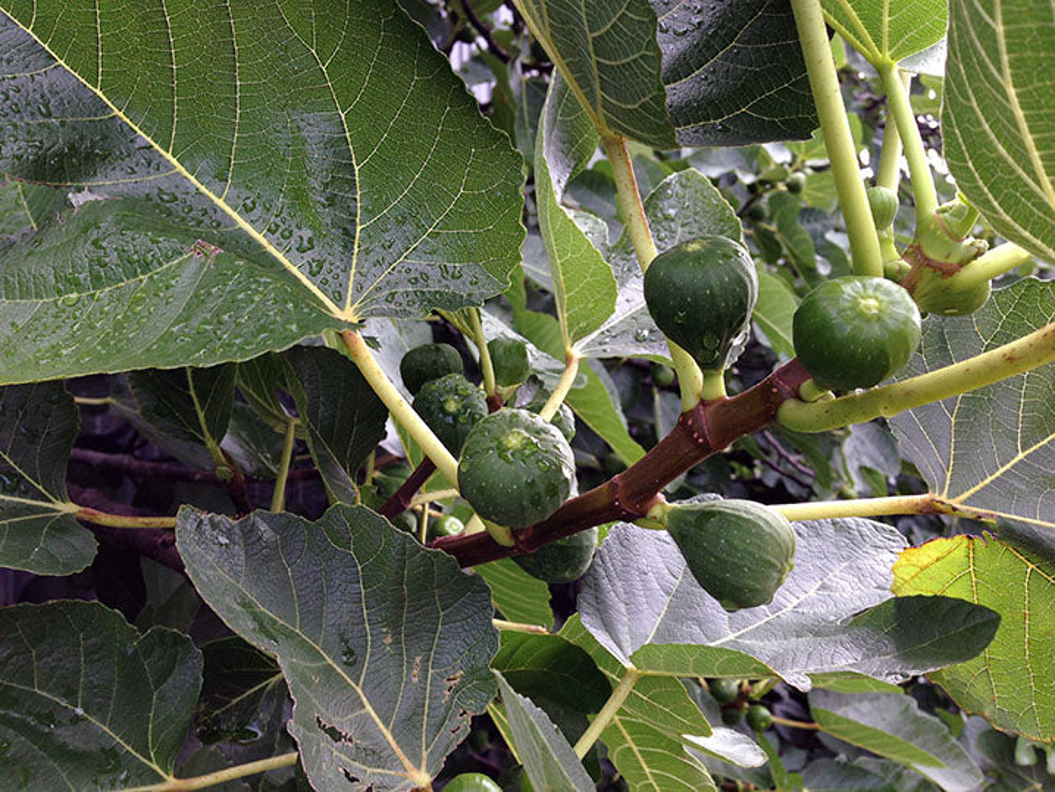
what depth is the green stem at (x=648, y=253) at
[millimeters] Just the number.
398

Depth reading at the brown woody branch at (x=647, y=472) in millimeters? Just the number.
377

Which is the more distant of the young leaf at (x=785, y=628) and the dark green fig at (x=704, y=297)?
young leaf

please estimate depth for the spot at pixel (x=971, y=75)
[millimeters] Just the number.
307

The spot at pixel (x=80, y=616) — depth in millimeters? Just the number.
425

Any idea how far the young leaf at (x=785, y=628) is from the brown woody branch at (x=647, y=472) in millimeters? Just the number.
120

